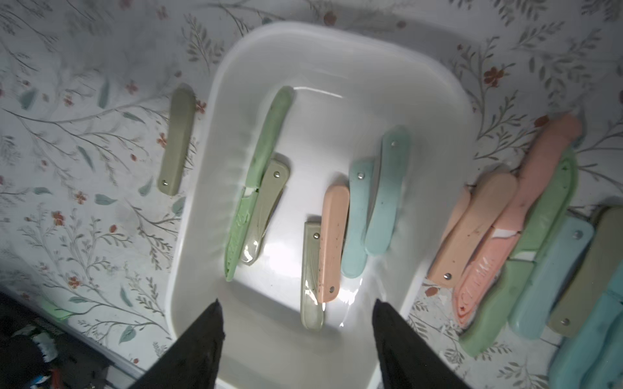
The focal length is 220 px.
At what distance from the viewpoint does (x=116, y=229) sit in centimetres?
25.2

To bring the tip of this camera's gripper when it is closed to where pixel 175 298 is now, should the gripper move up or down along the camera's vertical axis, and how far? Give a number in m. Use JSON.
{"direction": "down", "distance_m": 0.027}

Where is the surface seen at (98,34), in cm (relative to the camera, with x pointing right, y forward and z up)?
(-21.4, 23.0, 15.4)

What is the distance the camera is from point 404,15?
0.175m

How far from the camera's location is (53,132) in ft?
0.835

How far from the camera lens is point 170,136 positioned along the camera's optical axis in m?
0.222

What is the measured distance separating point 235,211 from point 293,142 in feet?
0.276

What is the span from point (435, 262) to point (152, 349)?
0.324 m

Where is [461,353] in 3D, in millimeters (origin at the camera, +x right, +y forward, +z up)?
(143, 195, -135)

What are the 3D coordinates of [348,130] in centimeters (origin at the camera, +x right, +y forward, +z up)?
(4.1, 19.2, 4.9)

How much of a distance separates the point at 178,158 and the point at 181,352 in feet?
0.638

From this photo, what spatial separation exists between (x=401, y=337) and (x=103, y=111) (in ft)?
1.066

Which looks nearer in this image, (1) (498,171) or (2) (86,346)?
(1) (498,171)

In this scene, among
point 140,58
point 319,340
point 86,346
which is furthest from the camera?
point 86,346

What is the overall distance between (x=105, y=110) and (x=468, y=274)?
38.8 centimetres

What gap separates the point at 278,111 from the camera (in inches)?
7.66

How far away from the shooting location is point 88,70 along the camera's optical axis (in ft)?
0.777

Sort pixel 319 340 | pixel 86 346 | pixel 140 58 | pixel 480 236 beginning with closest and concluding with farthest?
pixel 480 236
pixel 319 340
pixel 140 58
pixel 86 346

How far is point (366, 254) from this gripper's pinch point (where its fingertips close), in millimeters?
115

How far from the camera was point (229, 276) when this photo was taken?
0.694 feet

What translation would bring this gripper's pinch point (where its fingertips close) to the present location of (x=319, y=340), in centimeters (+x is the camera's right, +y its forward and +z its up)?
(1.6, 10.6, -7.8)

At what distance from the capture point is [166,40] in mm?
216

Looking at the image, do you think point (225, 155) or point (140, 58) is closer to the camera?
point (225, 155)

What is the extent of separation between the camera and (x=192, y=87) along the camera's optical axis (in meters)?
0.215

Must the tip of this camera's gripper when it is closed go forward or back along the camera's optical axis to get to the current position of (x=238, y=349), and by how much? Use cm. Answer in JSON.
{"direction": "forward", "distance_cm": 8.1}

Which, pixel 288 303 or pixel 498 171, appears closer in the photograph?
pixel 498 171

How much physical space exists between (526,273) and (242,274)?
244 mm
